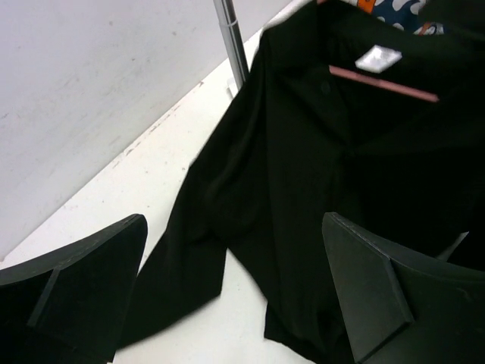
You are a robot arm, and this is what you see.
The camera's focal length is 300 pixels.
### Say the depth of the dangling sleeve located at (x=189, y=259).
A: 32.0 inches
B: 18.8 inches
B

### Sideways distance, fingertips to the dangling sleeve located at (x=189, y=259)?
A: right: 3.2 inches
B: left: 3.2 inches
B

